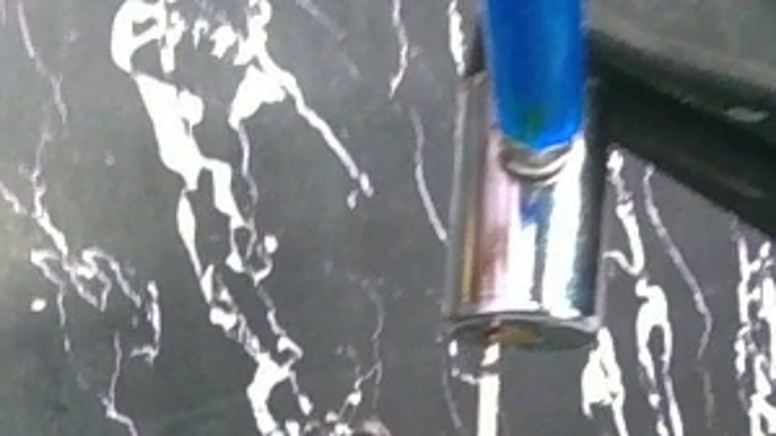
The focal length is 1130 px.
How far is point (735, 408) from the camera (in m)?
0.47
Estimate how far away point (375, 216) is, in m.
0.35
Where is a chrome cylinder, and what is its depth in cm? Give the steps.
Pixel: (525, 198)
Opposite edges: (452, 207), (600, 217)
Size in the image = √((600 − 452)² + (217 − 207)²) = 148 px
Actual size ≈ 2.2 cm
Depth = focal length × actual size / size in the image = 1130 × 2.2 / 148 = 16.8 cm
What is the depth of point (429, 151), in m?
0.37
